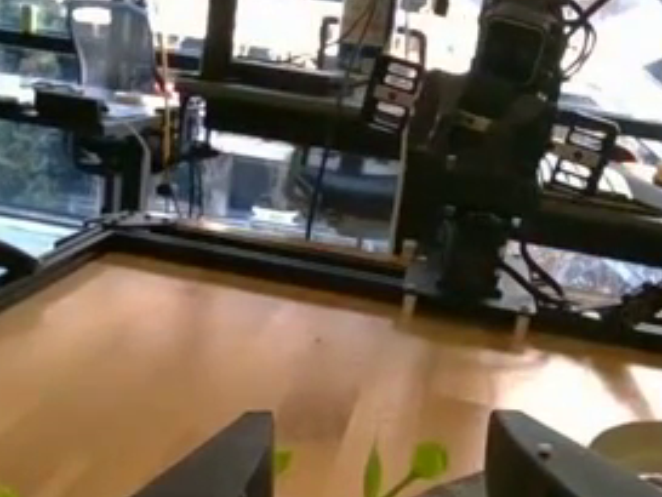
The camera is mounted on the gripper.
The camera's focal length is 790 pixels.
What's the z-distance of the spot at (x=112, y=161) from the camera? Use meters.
1.866 meters

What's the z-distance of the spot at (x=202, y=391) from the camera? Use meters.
0.528 meters

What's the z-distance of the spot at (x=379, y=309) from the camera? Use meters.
0.741 meters

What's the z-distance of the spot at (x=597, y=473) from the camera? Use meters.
0.082 meters

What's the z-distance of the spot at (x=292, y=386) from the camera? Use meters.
0.555 meters

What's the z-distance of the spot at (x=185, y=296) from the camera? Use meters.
0.708 meters

